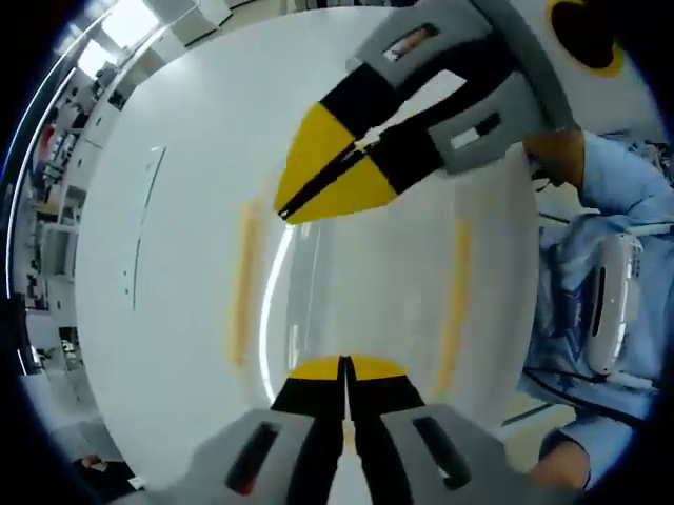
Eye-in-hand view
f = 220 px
Need depth of the spot at pixel (x=440, y=401) from the camera.
0.177 metres.
Need depth of the spot at pixel (x=472, y=220) from the camera.
0.197 metres.
Need depth of the spot at pixel (x=202, y=347) from the camera.
0.218 metres.
Need depth of the spot at pixel (x=186, y=318) from the camera.
0.226 metres.
Need depth of the spot at pixel (x=402, y=224) from the camera.
0.206 metres.
